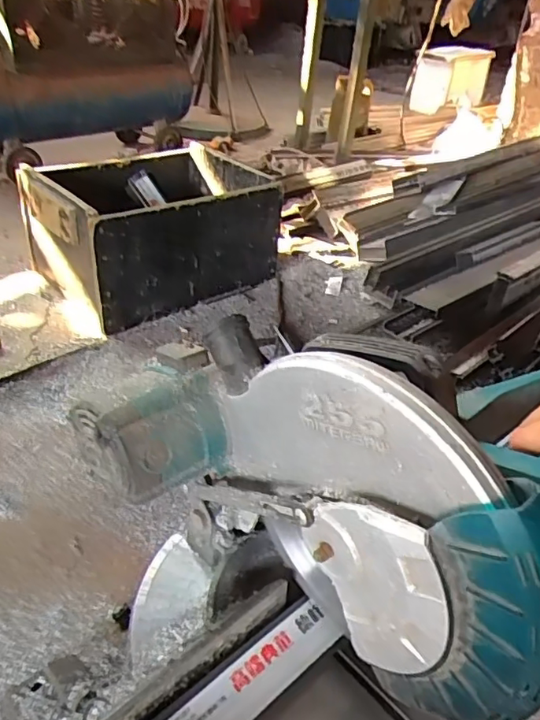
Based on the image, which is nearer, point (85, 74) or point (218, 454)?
point (218, 454)

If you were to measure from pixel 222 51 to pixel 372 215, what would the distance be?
52.84 inches

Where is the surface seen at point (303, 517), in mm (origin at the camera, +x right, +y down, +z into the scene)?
(23, 110, 392)

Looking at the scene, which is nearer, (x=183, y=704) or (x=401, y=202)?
(x=183, y=704)

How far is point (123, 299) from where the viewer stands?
41.62 inches

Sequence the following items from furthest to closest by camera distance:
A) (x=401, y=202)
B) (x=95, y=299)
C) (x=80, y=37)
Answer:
1. (x=80, y=37)
2. (x=401, y=202)
3. (x=95, y=299)

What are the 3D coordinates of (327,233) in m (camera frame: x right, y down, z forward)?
(0.152, -0.336, 1.492)

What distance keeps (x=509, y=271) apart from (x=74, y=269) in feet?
2.840

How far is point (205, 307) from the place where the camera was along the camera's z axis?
1166 millimetres

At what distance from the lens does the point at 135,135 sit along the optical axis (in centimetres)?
212.9

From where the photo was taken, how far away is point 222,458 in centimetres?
49.6

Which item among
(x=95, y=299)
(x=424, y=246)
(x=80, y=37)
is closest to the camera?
(x=95, y=299)

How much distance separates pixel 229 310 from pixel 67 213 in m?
0.364

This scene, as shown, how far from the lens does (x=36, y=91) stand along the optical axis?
169.2cm

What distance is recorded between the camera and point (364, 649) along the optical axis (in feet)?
1.314

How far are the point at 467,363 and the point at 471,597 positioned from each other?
28.96 inches

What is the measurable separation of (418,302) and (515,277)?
8.99 inches

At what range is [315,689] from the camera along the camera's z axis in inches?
18.89

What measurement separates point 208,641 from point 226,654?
29 mm

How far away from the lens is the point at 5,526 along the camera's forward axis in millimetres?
690

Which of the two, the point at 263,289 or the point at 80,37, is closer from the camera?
the point at 263,289

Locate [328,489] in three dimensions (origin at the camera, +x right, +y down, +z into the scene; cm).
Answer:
(4.2, 9.3, 40.4)

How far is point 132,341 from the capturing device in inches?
41.02
